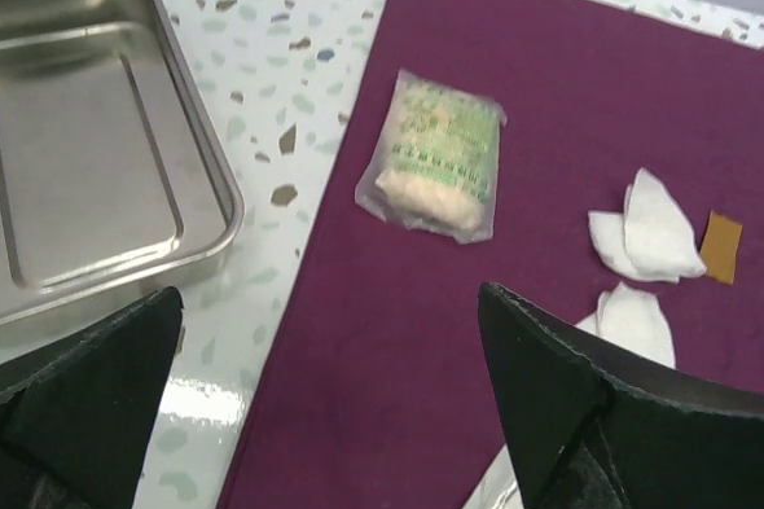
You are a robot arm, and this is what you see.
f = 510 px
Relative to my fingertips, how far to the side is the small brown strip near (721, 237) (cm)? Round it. I'd say 27 centimeters right.
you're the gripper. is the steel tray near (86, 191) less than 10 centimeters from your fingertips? No.
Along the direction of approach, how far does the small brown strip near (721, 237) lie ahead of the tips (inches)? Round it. About 6 inches along the axis.
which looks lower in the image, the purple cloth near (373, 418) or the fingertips The purple cloth near (373, 418) is lower in the image.
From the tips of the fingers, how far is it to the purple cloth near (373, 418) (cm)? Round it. Something like 14 centimeters.
